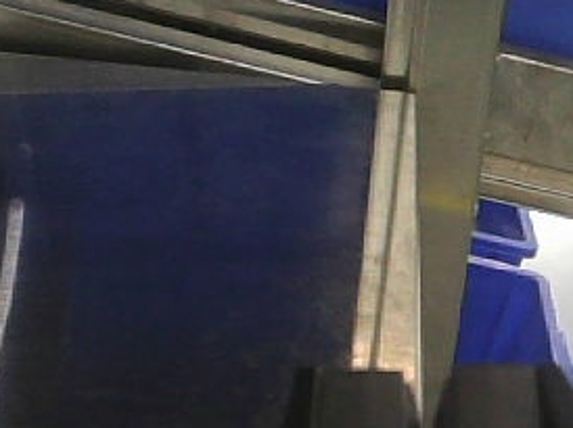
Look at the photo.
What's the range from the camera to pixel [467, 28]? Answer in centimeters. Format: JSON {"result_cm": 54}
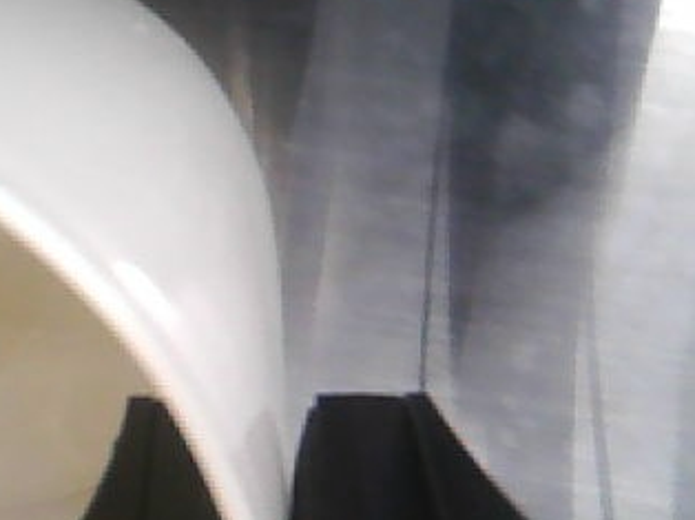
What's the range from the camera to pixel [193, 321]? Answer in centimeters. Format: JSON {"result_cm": 8}
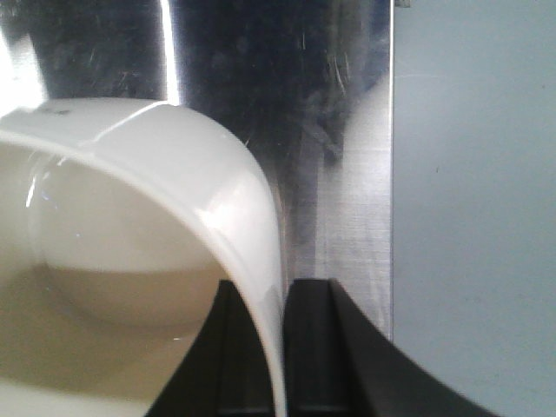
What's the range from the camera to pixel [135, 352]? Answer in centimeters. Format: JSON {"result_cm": 18}
